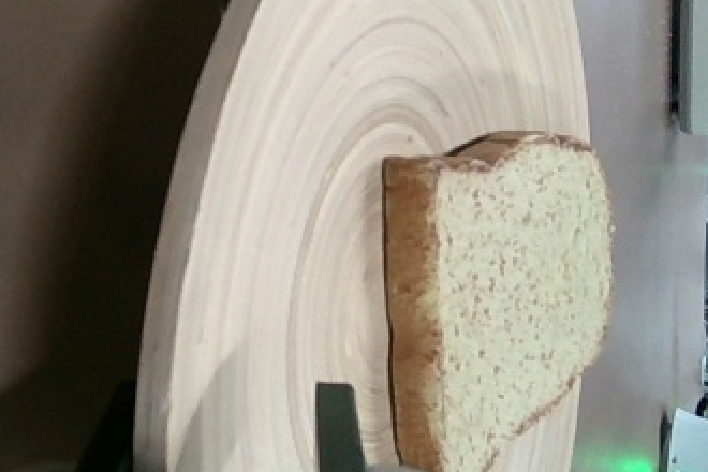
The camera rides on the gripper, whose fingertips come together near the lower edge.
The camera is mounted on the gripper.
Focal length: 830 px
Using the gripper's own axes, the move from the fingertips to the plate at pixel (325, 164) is 1 in to the right, 2 in up and 3 in forward.
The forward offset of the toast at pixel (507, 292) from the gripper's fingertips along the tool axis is 5 in.
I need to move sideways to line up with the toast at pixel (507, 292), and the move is 4 in to the right.
